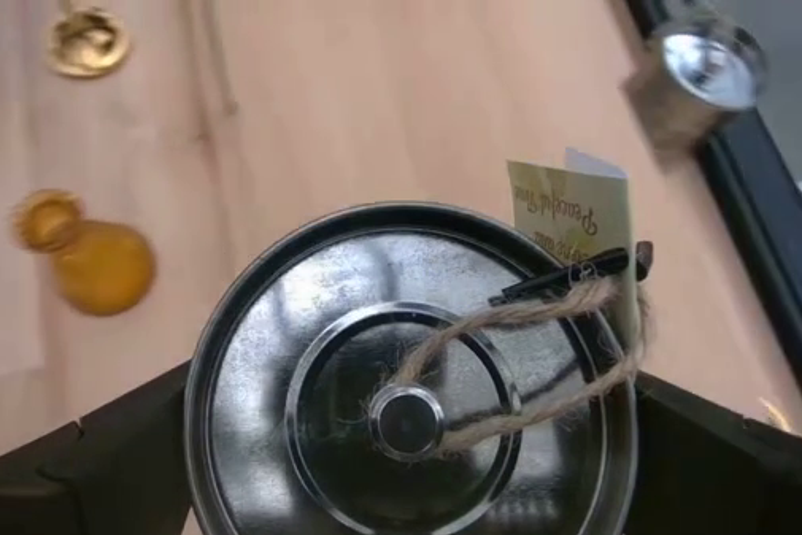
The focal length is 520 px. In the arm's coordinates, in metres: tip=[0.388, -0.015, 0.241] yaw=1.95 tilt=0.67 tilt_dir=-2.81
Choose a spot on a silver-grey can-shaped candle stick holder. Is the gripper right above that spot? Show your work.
Silver-grey can-shaped candle stick holder: at (415, 396)
Going straight down, the gripper lands at: (395, 375)
Error right in the picture ≈ 0.001 m
Error up in the picture ≈ -0.007 m
Picture right, in the arm's axes = (cos(yaw), sin(yaw)) = (cos(1.95), sin(1.95)) = (-0.370, 0.929)
Picture up, in the arm's axes = (-sin(yaw), cos(yaw)) = (-0.929, -0.370)
Move = error right * picture right + error up * picture up = 0.001 * (-0.370, 0.929) + (-0.007) * (-0.929, -0.370) = (0.006, 0.004) m
Target = tip + move = (0.388, -0.015) + (0.006, 0.004) = (0.394, -0.011) m
Length of the move = sqrt(0.006^2 + 0.004^2) = 0.007 m
Lined up (within 0.02 m)? 0.007 < 0.02, so yes
